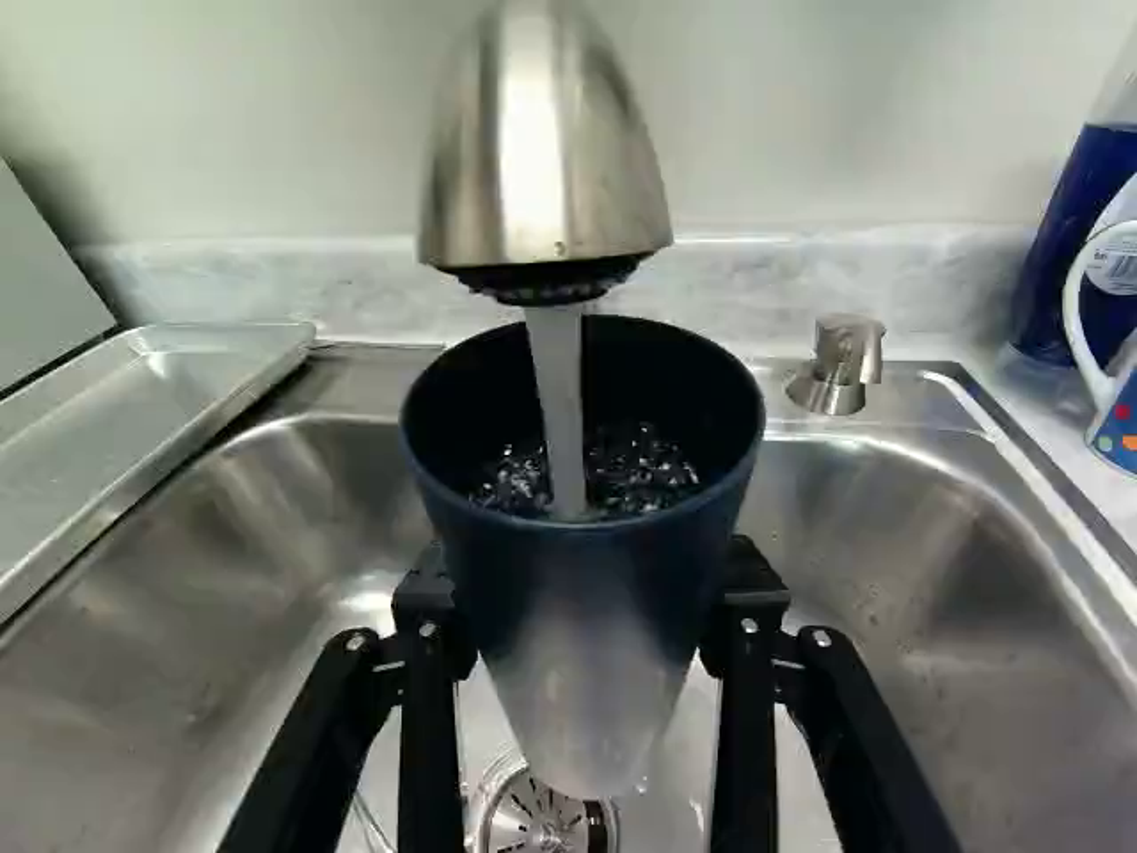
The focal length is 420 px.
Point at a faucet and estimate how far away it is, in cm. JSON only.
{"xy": [546, 151], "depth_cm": 7.1}
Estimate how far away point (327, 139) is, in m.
0.350
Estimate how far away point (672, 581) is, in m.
0.081
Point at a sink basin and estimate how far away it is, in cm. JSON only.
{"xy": [160, 622], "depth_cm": 27.7}
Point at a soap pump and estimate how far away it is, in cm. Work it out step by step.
Location: (841, 365)
Endpoints: (820, 412), (863, 318)
Span in pixels = sqrt((863 - 820)^2 + (412 - 318)^2) = 103 px
Real span: about 6.8 cm
Depth = focal length * real span / span in pixels = 420 * 6.8 / 103 = 27.7 cm
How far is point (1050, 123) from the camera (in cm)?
28.3
